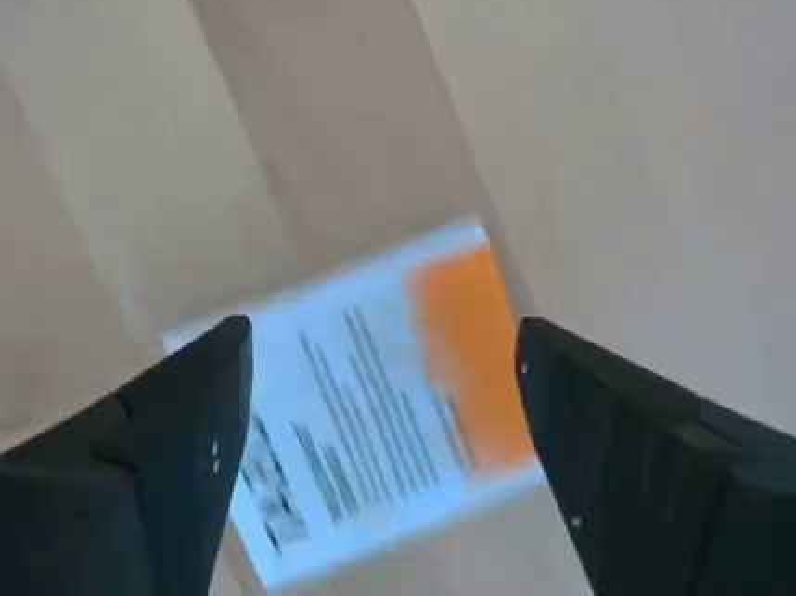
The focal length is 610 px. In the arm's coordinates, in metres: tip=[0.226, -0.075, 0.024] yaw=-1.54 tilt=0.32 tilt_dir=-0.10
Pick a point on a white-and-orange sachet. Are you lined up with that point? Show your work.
White-and-orange sachet: pixel (372, 390)
Going straight down, the gripper lands at: (363, 333)
Gap right in the picture ≈ 0.002 m
Gap up in the picture ≈ -0.014 m
Picture right, in the arm's axes = (cos(yaw), sin(yaw)) = (cos(-1.54), sin(-1.54)) = (0.031, -1.000)
Picture up, in the arm's axes = (-sin(yaw), cos(yaw)) = (1.000, 0.031)
Move = gap right × picture right + gap up × picture up = 0.002 × (0.031, -1.000) + (-0.014) × (1.000, 0.031) = (-0.014, -0.002) m
Target = tip + move = (0.226, -0.075) + (-0.014, -0.002) = (0.212, -0.077) m
Length of the move = √((-0.014)² + (-0.002)²) = 0.014 m
Lined up (within 0.02 m)? 0.014 < 0.02, so yes
